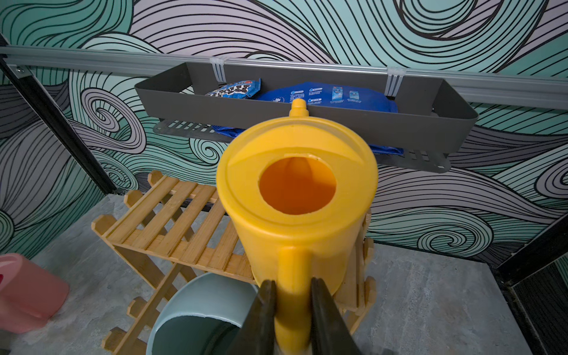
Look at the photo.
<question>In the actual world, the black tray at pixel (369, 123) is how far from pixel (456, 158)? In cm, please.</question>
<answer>Roughly 28 cm.</answer>
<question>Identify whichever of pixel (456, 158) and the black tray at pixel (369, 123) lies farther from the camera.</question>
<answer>Pixel (456, 158) is farther.</answer>
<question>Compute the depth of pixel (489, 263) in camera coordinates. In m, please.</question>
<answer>Roughly 0.50 m.</answer>
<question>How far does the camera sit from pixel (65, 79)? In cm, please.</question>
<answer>Roughly 48 cm.</answer>
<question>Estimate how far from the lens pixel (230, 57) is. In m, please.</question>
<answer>Around 0.34 m.</answer>
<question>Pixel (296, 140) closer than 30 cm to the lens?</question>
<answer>Yep</answer>
